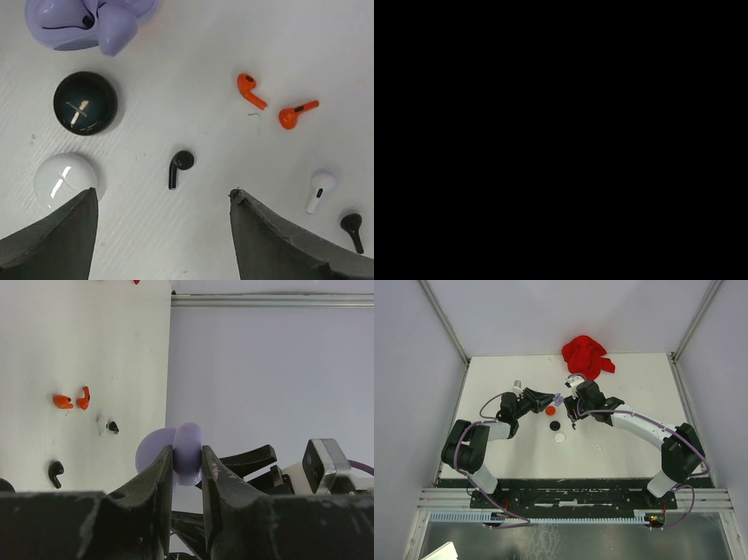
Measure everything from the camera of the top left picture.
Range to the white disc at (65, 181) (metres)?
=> roughly 0.258 metres
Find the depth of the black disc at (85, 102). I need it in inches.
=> roughly 10.1 inches
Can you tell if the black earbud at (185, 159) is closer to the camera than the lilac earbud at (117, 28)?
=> nope
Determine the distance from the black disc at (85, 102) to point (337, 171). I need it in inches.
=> roughly 7.8 inches
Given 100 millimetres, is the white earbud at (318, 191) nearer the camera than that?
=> nope
